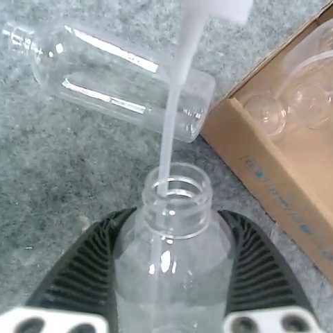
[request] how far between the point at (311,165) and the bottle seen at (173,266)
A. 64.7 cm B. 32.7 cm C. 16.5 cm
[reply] C
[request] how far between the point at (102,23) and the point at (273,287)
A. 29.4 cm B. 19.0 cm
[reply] B
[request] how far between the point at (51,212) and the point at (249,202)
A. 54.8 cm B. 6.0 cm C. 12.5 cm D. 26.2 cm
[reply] C
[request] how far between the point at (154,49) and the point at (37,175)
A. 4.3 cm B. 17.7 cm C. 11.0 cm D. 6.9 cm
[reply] C
